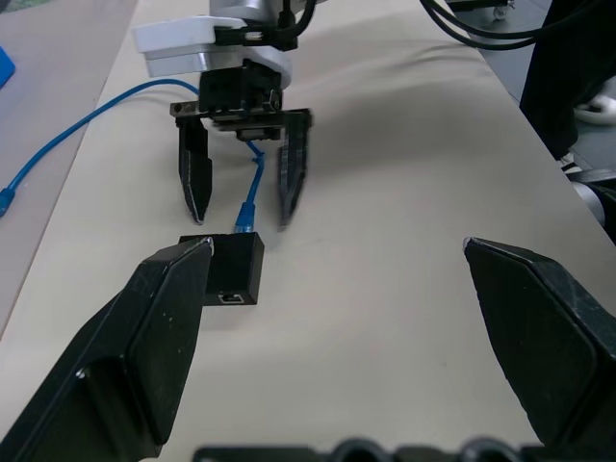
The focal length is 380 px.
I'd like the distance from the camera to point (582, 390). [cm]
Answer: 6.2
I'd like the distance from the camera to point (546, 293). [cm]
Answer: 6.9
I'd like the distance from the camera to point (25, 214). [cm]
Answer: 33.1
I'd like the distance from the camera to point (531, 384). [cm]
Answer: 7.4
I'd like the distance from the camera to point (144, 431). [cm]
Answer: 6.8
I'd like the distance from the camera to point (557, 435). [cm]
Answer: 6.6
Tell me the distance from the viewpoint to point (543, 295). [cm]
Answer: 6.9
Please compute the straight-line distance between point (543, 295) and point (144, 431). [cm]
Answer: 7.7
